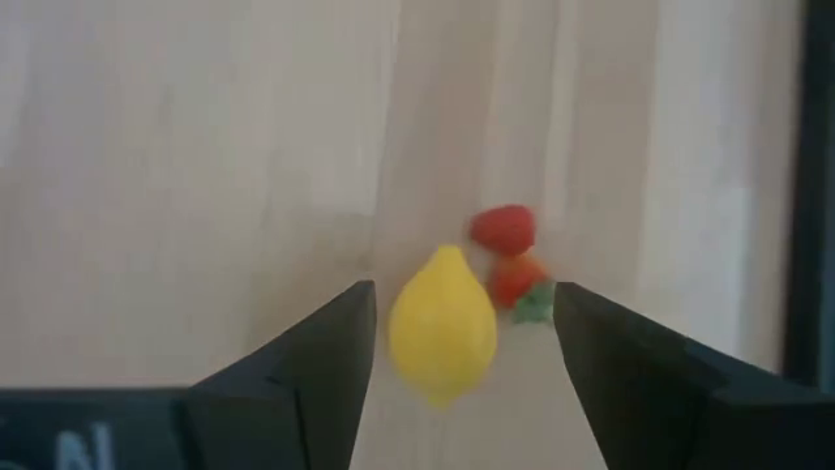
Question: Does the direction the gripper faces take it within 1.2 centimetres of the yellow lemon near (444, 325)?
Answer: nope

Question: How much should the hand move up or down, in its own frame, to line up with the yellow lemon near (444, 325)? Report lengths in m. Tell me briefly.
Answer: The gripper should go 0.02 metres down.

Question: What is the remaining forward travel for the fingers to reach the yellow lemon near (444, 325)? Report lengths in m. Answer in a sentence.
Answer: The gripper's remaining advance to be level with the yellow lemon near (444, 325) is 0.03 metres.

